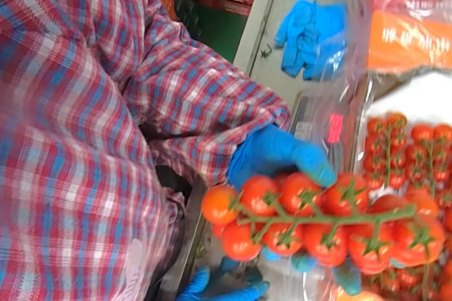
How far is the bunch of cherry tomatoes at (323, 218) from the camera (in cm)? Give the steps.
Edges: (201, 207), (445, 233)
Physical size ≈ 16.1 cm
Size in pixels = √((445 − 201)² + (233 − 207)²) = 245 px
Focal length ≈ 310 px
Depth = focal length × physical size / size in pixels = 310 × 16.1 / 245 = 20.4 cm
